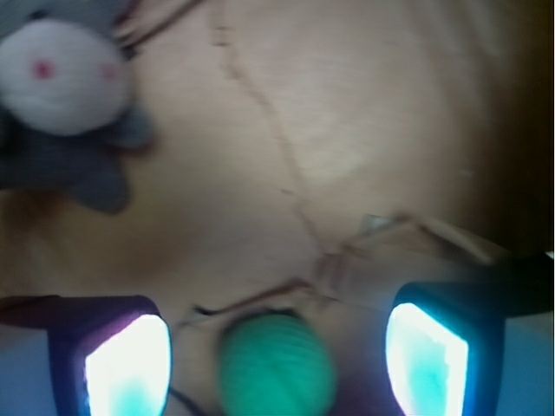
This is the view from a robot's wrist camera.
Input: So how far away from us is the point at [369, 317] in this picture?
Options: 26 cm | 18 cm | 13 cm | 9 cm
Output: 13 cm
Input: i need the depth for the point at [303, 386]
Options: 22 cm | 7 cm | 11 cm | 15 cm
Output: 11 cm
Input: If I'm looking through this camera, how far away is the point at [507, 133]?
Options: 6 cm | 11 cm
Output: 11 cm
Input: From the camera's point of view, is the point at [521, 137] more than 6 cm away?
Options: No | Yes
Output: Yes
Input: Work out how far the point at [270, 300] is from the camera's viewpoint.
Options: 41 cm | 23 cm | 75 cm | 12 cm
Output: 12 cm
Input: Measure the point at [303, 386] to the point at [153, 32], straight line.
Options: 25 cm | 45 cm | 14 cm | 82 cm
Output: 14 cm
